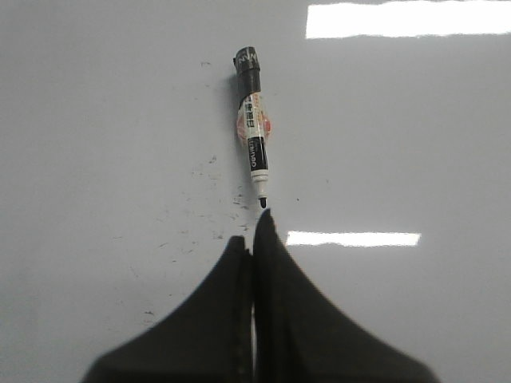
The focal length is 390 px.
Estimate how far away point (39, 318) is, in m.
0.319
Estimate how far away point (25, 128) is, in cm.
35.2
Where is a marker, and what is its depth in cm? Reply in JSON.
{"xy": [253, 132], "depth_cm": 32.4}
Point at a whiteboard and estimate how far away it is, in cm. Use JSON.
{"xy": [96, 120], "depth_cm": 35.3}
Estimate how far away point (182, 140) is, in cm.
34.9
